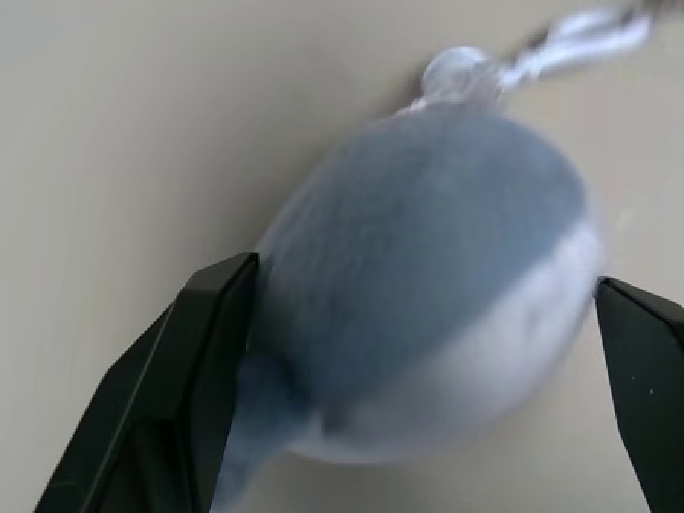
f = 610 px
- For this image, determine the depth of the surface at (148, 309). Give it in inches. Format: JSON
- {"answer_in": 7.3}
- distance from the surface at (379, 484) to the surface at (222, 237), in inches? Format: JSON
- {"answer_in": 3.5}
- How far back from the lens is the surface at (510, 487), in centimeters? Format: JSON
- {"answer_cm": 17.9}
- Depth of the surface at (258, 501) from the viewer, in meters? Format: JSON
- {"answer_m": 0.193}
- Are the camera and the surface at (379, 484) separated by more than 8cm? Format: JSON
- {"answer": true}
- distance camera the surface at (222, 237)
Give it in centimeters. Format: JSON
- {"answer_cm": 18.0}
